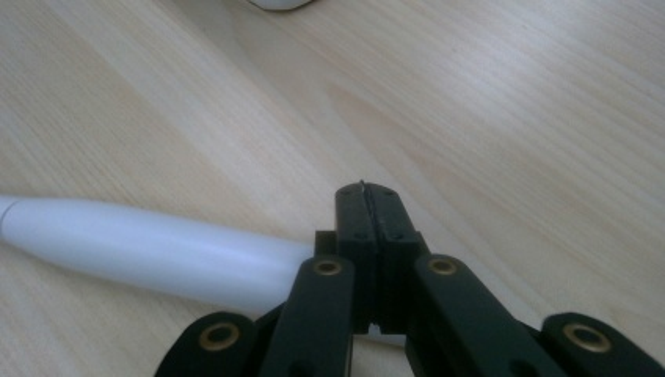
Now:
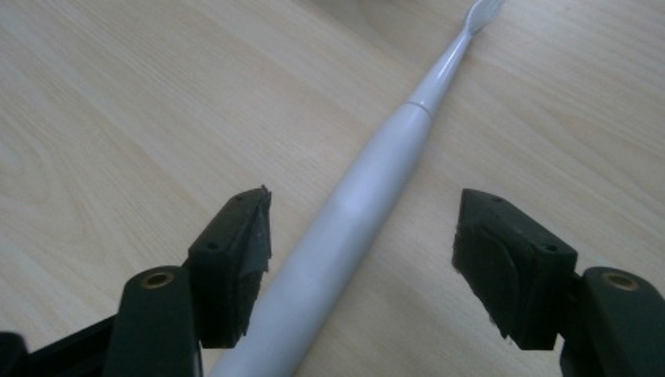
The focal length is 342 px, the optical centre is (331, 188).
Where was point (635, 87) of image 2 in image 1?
[511, 141]
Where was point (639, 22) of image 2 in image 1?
[523, 74]
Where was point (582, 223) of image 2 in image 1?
hidden
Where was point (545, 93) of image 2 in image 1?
[413, 138]
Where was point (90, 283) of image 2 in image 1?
out of view
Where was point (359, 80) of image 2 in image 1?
[208, 102]
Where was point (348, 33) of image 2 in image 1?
[210, 48]
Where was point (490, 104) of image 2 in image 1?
[350, 144]
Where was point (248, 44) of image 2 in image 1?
[90, 46]
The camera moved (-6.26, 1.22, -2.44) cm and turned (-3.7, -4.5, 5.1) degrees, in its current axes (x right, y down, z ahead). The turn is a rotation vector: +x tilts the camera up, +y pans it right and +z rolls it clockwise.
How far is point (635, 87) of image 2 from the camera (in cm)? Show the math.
In image 1: (511, 141)
Lens distortion: small
Without the rotation = (511, 141) rotated by (3.7, 4.5, -5.1) degrees = (543, 97)
Parallax in x = 543 - 635 = -92 px
Pixels from centre = 543 - 331 = 212 px
Depth = (focal length * move right - pixels from centre * move ahead) / parallax = (342 * (-6.26) - 212 * (-2.44)) / (-92) = (-2140.92 - (-517.28)) / (-92) = -1623.64 / (-92) = 17.6 cm
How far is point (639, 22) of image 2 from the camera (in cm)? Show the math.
In image 1: (523, 74)
Lens distortion: small
Without the rotation = (523, 74) rotated by (3.7, 4.5, -5.1) degrees = (553, 23)
Parallax in x = 553 - 639 = -86 px
Pixels from centre = 553 - 331 = 222 px
Depth = (focal length * move right - pixels from centre * move ahead) / parallax = (342 * (-6.26) - 222 * (-2.44)) / (-86) = (-2140.92 - (-541.68)) / (-86) = -1599.24 / (-86) = 18.6 cm
